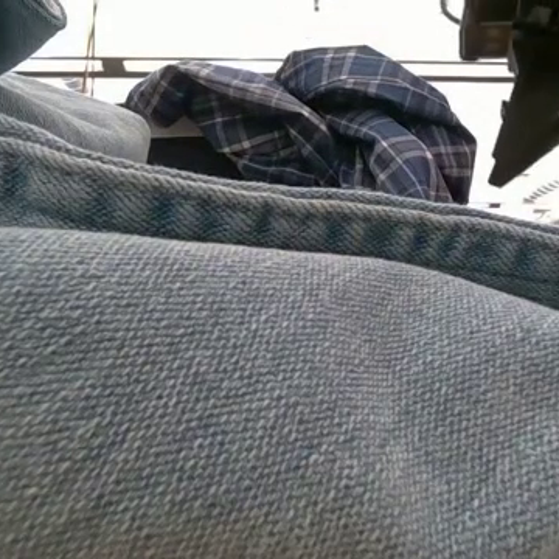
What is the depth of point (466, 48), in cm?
40.9
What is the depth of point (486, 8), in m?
0.368
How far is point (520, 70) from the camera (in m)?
0.337
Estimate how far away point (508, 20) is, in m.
0.366
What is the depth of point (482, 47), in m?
0.403
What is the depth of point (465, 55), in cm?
41.7
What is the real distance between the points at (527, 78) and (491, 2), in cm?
6.9
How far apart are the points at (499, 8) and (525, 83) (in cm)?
7.0
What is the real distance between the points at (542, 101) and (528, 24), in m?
0.065
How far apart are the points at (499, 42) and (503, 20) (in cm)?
2.7
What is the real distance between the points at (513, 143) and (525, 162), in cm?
6.1
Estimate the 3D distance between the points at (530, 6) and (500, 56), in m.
0.097
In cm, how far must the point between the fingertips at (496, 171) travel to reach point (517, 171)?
3.2
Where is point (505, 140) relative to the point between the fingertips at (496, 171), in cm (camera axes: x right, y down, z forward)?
-0.7, -1.5, -2.9
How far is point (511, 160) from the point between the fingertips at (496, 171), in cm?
3.4
